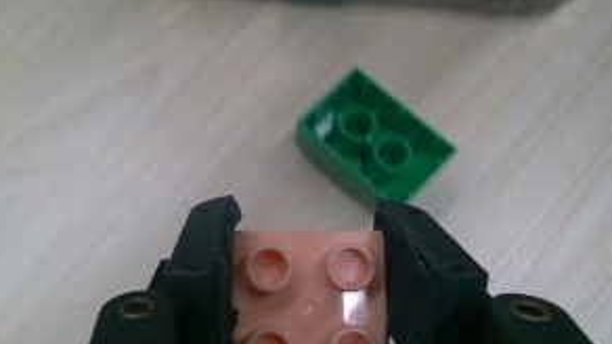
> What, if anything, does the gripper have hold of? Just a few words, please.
A salmon-pink toy brick
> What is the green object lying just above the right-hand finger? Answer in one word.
Brick
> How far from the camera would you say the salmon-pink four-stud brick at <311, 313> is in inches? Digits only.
3.7
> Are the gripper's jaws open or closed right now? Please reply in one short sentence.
The jaws are closed around a brick, held apart by its width.
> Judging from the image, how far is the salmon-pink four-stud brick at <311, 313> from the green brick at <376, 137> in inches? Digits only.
3.9
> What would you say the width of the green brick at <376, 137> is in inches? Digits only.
1.9
